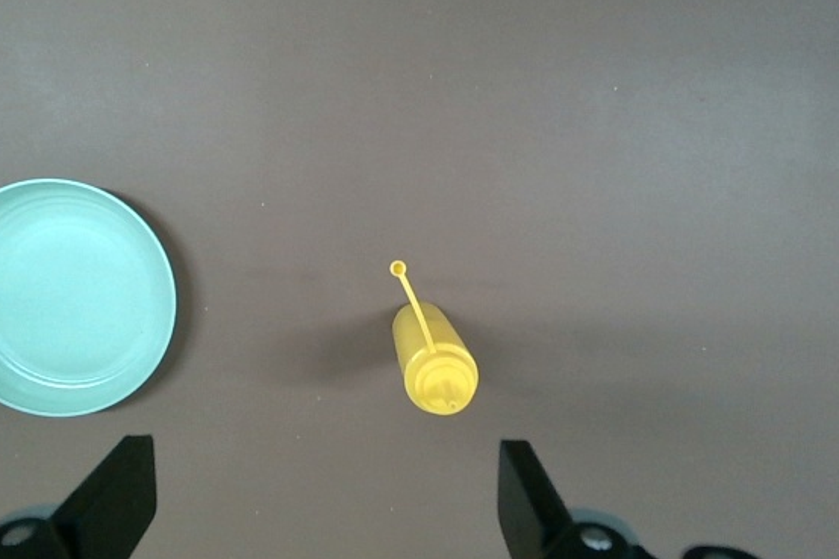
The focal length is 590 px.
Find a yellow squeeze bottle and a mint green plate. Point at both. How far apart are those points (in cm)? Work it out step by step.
Yellow squeeze bottle: at (438, 368), depth ≈ 36.4 cm
Mint green plate: at (55, 300), depth ≈ 49.8 cm
Difference across the image ≈ 31.3 cm
Depth difference = 49.8 - 36.4 = 13.4 cm
Total distance = sqrt(difference across the image^2 + depth difference^2) = sqrt(31.3^2 + 13.4^2) = 34.0 cm
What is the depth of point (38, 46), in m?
0.484
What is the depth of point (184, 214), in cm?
49.9
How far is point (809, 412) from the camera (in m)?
0.527
